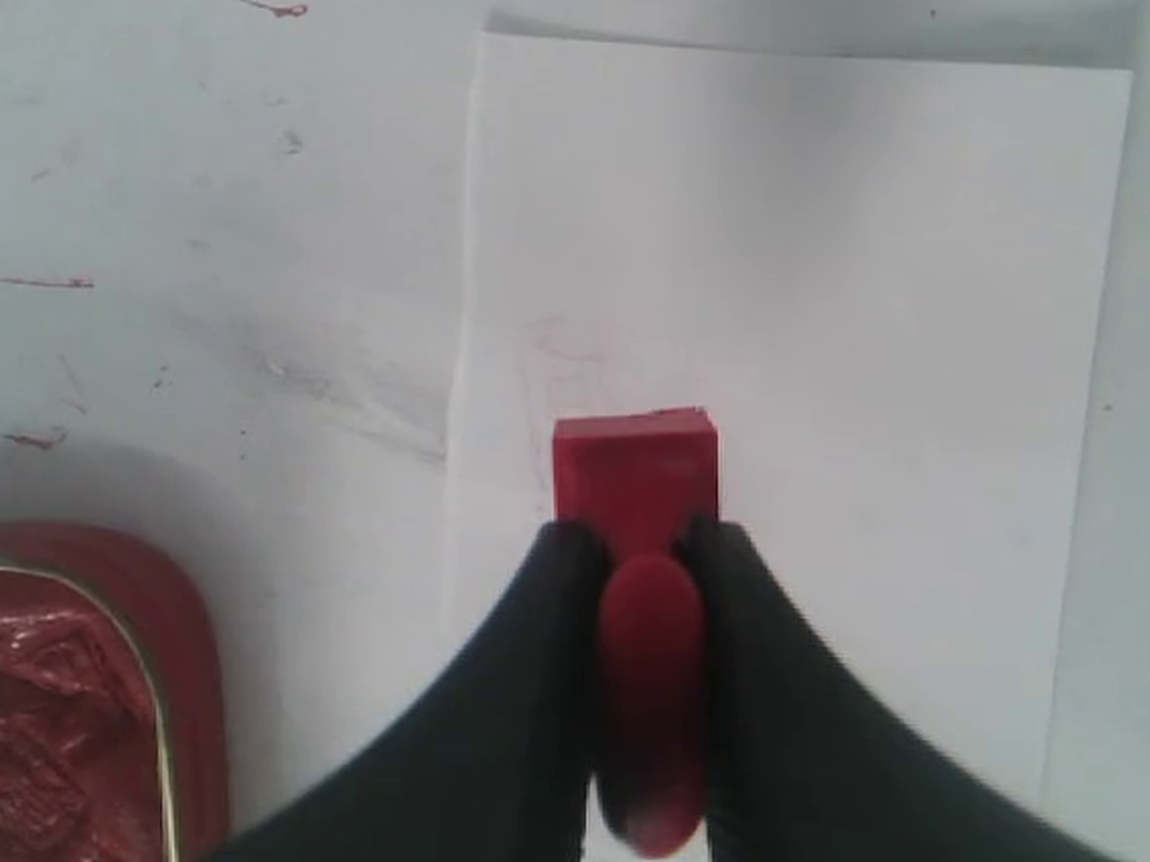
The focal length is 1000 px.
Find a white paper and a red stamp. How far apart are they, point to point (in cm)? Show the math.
White paper: at (875, 295), depth ≈ 17.1 cm
Red stamp: at (635, 473), depth ≈ 11.6 cm
Offset in the image plane ≈ 4.7 cm
Depth offset = 17.1 - 11.6 = 5.5 cm
Straight-line distance = sqrt(offset in the image plane^2 + depth offset^2) = sqrt(4.7^2 + 5.5^2) = 7.2 cm
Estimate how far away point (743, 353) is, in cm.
17.2
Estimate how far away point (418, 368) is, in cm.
17.2
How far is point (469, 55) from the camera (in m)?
0.17
